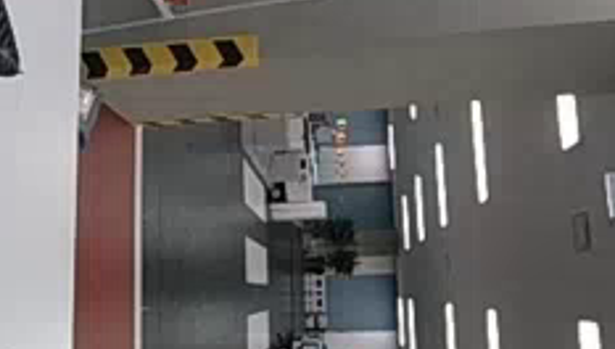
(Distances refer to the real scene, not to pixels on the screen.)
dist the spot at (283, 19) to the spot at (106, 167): 1.2m
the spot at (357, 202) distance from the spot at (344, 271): 1.4m
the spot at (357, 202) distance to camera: 11.5m
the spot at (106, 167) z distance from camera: 2.8m
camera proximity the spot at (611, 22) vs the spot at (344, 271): The spot at (611, 22)
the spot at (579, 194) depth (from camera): 4.1m
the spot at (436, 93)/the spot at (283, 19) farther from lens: The spot at (436, 93)
